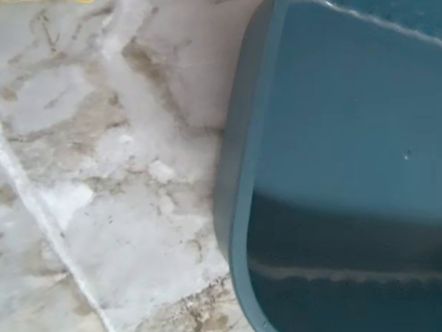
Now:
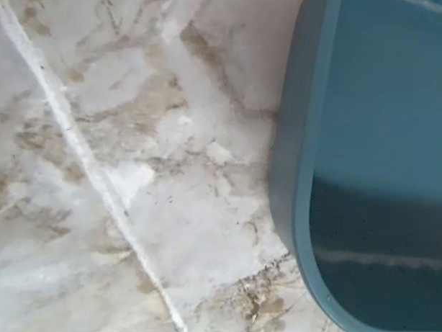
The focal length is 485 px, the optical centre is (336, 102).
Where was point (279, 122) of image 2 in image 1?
[224, 139]
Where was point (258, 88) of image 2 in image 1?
[203, 105]
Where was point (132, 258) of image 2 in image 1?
[68, 280]
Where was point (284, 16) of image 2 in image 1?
[232, 32]
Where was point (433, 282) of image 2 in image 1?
[378, 296]
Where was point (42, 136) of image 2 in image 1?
out of view
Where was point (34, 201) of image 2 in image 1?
out of view
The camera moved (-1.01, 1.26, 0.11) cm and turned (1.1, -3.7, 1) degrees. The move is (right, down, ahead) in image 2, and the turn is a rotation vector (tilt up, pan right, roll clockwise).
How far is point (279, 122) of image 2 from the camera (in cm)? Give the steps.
Same point in image 1: (224, 139)
Lens distortion: small
With the camera's turn undone = (224, 139) rotated by (-1.1, 3.7, -1) degrees = (257, 150)
Shift in y = 150 - 122 = 28 px
Pixels from centre = 150 - 102 = 48 px
Depth = (focal length * move down - pixels from centre * move ahead) / shift = (485 * 1.26 - 48 * 0.11) / 28 = (611.1 - 5.28) / 28 = 605.82 / 28 = 21.6 cm
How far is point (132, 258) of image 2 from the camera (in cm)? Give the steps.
Same point in image 1: (68, 280)
Lens distortion: small, but non-square pixels can throw off triangulation
Depth ~ 20.3 cm
